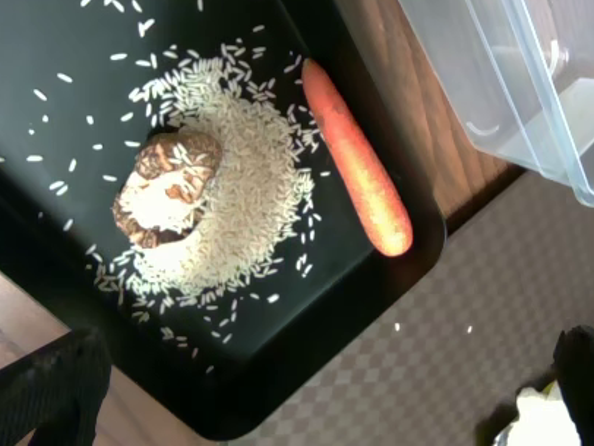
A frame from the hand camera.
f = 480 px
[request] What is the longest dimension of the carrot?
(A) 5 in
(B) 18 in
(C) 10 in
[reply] A
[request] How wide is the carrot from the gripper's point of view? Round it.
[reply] 1 in.
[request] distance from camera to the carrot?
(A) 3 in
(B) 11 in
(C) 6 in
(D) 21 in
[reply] B
